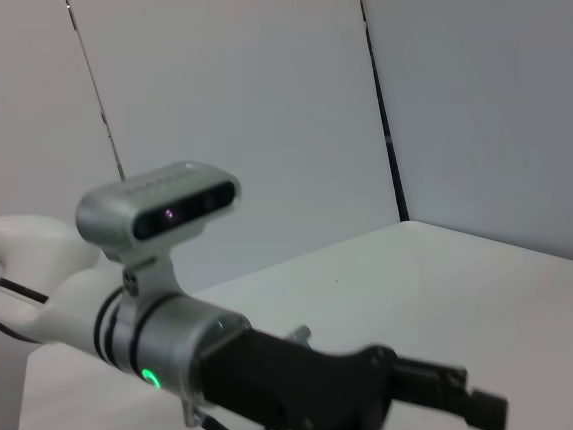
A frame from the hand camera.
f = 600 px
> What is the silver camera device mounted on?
The silver camera device is mounted on top of the robot arm, near its wrist.
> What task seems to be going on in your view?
No clear task; an arm over an empty surface
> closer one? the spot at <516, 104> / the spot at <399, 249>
spot at <516, 104>
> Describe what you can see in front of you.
A white and silver robot arm with a black gripper reaches in from the left over a plain white surface. A silver camera with a dark front is mounted on the arm, and a small green light glows on its side. Pale grey panels with dark gaps between them stand behind the surface.
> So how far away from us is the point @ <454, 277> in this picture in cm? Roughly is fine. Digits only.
71
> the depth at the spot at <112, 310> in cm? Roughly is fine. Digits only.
36
